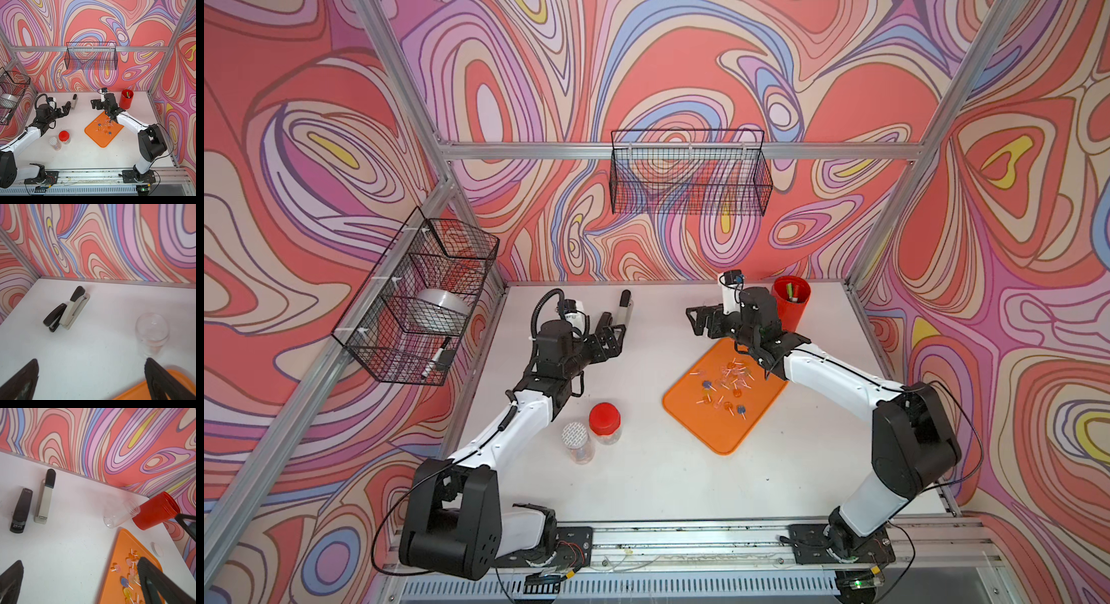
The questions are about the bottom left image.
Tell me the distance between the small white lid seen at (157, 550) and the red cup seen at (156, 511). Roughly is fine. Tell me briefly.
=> Estimated: 17 cm.
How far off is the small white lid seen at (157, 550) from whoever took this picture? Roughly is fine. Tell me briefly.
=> Depth: 55 cm.
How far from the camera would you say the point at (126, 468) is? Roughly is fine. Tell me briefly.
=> Roughly 60 cm from the viewpoint.
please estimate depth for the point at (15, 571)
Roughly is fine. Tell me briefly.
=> Roughly 7 cm.
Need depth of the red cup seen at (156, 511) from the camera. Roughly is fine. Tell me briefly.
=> Close to 51 cm.
